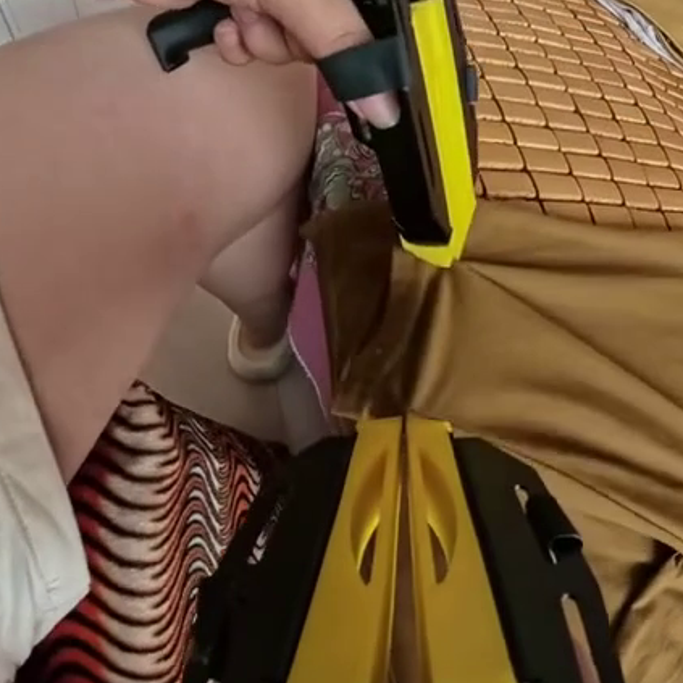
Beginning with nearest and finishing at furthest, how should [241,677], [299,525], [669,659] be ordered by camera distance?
1. [241,677]
2. [299,525]
3. [669,659]

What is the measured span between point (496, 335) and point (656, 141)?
26.2 centimetres

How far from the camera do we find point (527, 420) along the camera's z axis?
21.4 cm

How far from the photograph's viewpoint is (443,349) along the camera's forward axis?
0.743 ft

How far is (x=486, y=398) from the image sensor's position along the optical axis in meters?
0.22

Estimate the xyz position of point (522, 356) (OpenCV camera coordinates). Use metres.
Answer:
(0.094, 0.006, 0.225)

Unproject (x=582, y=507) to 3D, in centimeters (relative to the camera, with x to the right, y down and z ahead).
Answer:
(12.3, 8.3, 20.0)

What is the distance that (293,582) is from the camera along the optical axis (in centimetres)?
7.0

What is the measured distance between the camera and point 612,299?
0.24m

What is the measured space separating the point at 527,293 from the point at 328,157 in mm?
158

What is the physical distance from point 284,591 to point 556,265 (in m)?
0.24

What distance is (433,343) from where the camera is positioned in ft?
0.75

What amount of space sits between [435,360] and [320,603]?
0.560 ft

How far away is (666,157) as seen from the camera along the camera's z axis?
1.006 ft

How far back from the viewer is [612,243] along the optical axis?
26.0 centimetres

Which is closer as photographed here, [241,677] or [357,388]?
[241,677]

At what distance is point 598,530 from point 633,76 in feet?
1.35

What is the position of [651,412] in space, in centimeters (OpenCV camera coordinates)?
(17.9, 3.6, 22.1)

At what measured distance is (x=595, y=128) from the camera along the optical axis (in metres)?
0.30

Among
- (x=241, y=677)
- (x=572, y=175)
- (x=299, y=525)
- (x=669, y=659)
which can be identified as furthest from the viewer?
(x=572, y=175)

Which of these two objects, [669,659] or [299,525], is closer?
[299,525]

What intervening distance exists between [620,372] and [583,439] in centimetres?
5.0
